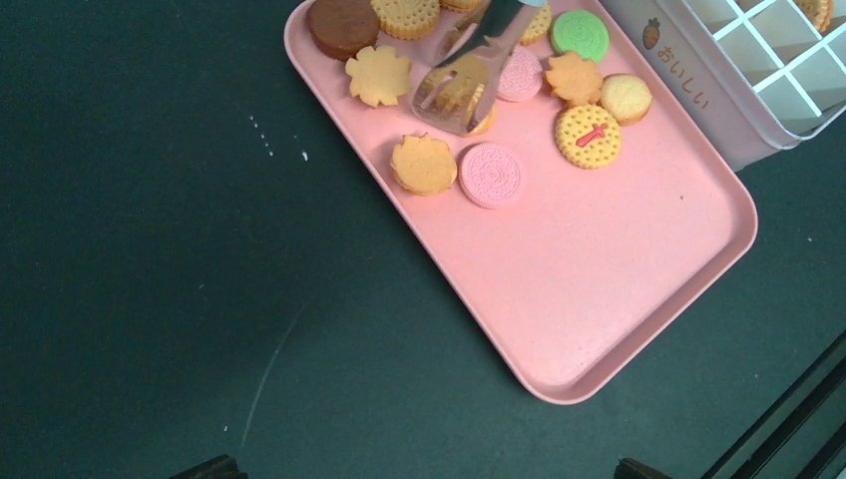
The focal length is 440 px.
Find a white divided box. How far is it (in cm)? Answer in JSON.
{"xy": [788, 59], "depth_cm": 31.9}
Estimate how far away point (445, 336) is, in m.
0.26
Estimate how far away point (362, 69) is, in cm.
27.4
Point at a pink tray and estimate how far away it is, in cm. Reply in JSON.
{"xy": [577, 268], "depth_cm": 28.5}
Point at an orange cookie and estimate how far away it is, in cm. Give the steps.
Location: (574, 77)
Edge pixels: (563, 54), (586, 104)
Apparent span = √((586 - 563)² + (104 - 54)²) = 55 px
Physical span ≈ 4.0 cm
Depth = focal length · physical span / apparent span = 440 · 4.0 / 55 = 32.0 cm
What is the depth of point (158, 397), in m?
0.23
